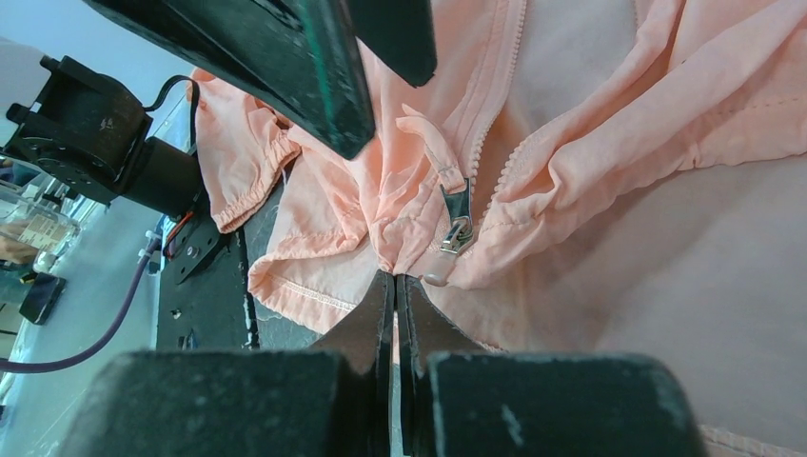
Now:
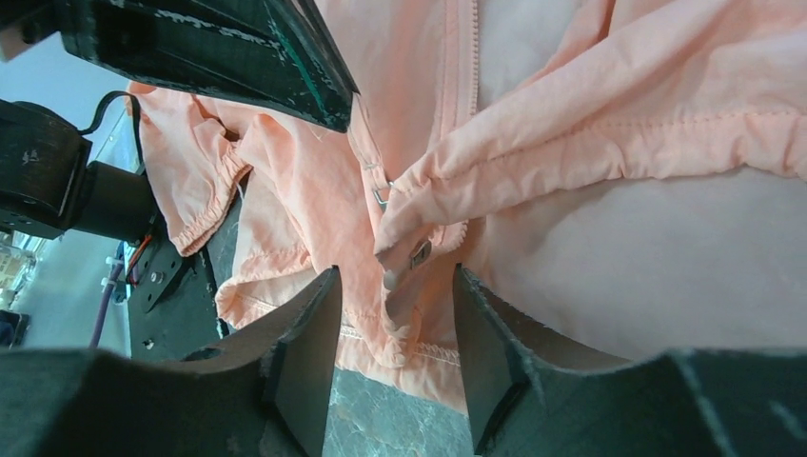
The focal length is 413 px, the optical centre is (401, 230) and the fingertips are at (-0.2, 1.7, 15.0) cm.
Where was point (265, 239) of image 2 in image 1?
[304, 222]
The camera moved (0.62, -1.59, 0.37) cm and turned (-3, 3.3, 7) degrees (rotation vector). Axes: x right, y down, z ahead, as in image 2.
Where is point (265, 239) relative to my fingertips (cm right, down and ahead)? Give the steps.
Same point in image 1: (304, 222)
Lens distortion: small
Without the rotation = (304, 222) rotated by (3, -3.3, -7) degrees = (277, 214)
Shift in y = 214 − 239 = -25 px
Pixels from centre = 214 − 230 = -16 px
Depth = (focal length × move down − pixels from centre × move ahead) ÷ shift = (413 × (-1.59) − (-16) × 0.37) ÷ (-25) = (-656.67 − (-5.92)) ÷ (-25) = -650.75 ÷ (-25) = 26.0 cm
Right of the camera = (x − centre x) × depth ÷ focal length = (265 − 401) × 26.0 ÷ 413 = -8.6 cm
Down from the camera = (y − centre y) × depth ÷ focal length = (239 − 230) × 26.0 ÷ 413 = 0.6 cm
From the fingertips = (right, down, depth) − fingertips = (-8.6, 0.6, 26.0) − (-0.2, 1.7, 15.0) = (-8.4, -1.1, 11.0) cm
Between the fingers? no
